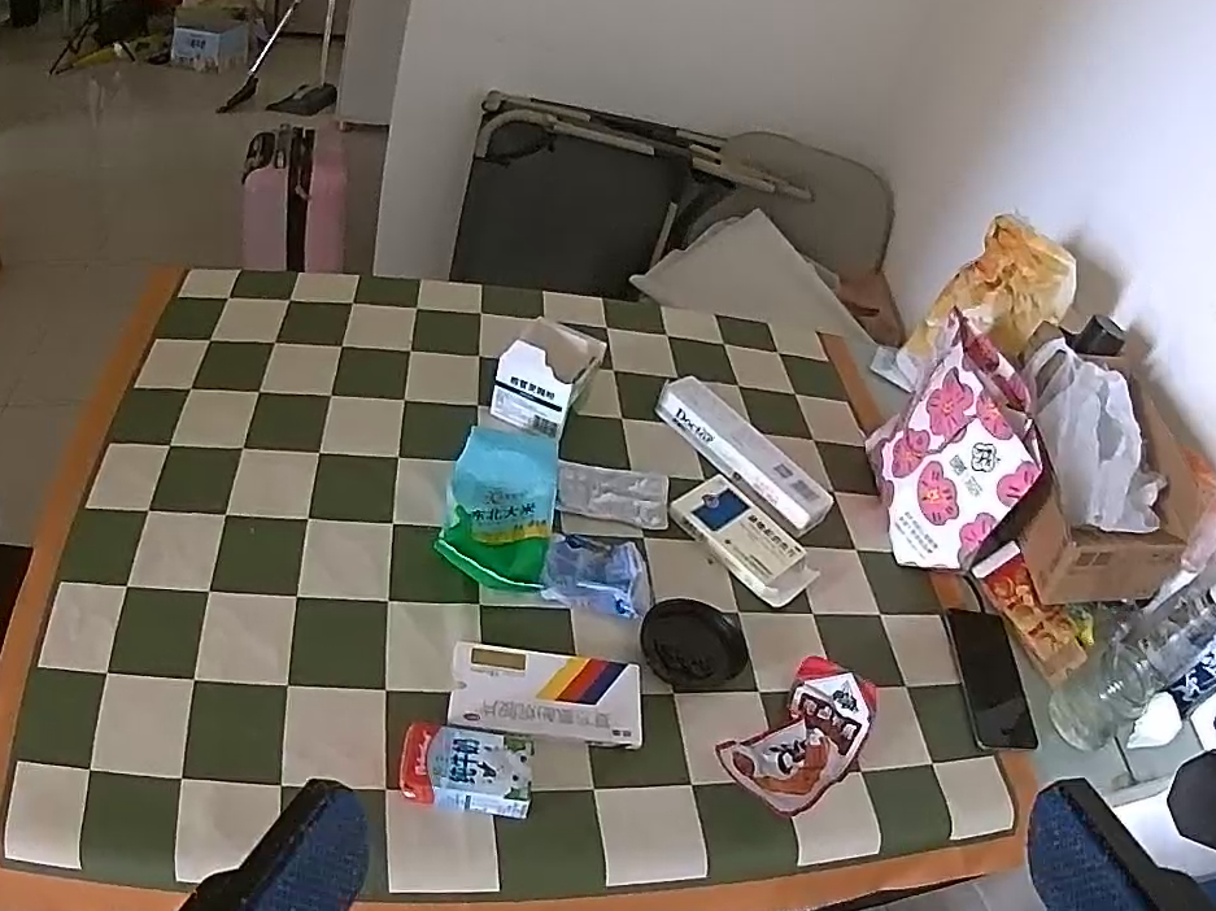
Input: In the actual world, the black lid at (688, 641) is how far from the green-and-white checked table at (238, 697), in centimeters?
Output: 35.7 cm.
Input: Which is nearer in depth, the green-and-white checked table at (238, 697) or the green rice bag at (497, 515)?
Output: The green-and-white checked table.
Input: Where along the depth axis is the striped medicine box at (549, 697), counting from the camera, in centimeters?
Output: 57.7 cm.
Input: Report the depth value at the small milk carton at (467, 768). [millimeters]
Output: 495 mm.
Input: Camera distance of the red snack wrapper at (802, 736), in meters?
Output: 0.620 m.
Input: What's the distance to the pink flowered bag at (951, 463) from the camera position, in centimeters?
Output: 73.4 cm.
